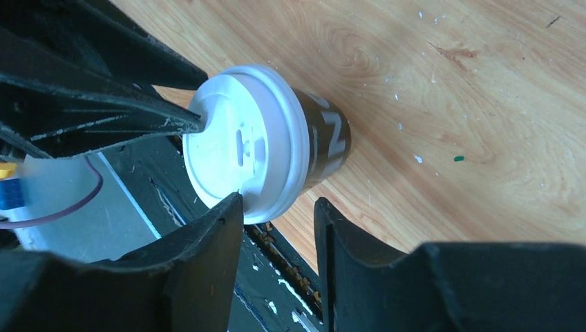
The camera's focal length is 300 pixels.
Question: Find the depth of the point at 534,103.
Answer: Approximately 17.1 centimetres.

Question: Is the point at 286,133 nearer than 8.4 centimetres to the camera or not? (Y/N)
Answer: N

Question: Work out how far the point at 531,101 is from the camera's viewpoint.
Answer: Roughly 17.1 centimetres.

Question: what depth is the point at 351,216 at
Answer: Around 24.3 centimetres.

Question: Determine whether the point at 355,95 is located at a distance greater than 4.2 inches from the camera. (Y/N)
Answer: Y

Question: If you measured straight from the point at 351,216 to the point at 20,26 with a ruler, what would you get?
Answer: approx 23.1 centimetres

